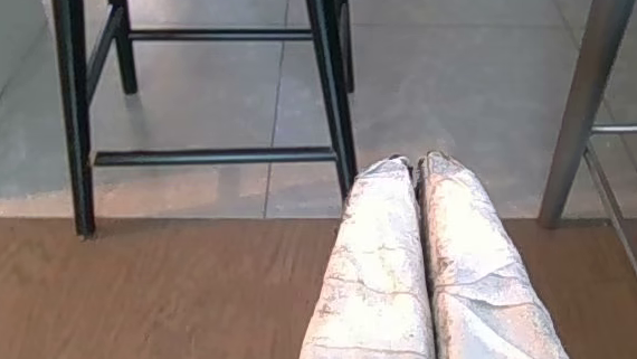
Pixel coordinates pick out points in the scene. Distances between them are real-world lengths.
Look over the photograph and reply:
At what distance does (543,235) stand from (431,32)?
62.7 cm

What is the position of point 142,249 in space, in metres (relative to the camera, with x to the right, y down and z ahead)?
(-0.256, 0.104, 1.074)

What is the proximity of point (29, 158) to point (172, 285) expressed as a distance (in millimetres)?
397

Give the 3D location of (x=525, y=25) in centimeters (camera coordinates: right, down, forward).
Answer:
(44.6, -33.0, 156.9)

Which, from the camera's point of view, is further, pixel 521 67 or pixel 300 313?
pixel 521 67

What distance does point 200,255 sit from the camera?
106.5 cm

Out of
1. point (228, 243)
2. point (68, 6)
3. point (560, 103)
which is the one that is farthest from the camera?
point (560, 103)

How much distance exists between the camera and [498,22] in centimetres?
158.2

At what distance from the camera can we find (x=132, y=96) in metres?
1.381

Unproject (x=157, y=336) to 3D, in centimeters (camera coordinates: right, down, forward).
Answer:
(-21.0, 20.5, 95.2)

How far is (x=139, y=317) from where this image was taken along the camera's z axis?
3.208 feet

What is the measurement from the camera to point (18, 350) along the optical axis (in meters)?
0.938

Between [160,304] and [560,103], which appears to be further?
[560,103]

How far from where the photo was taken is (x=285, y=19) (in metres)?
1.609

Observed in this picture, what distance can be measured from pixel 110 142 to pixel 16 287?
0.337 meters

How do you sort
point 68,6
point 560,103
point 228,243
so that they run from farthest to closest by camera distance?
point 560,103
point 228,243
point 68,6

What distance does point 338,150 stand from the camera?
1018 mm

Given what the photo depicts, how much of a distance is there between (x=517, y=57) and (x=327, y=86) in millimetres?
649

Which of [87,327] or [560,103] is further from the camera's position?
[560,103]

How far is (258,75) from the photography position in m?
1.432

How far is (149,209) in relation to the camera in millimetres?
1139

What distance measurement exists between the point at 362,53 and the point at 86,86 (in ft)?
2.077

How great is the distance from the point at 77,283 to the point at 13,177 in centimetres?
27.8
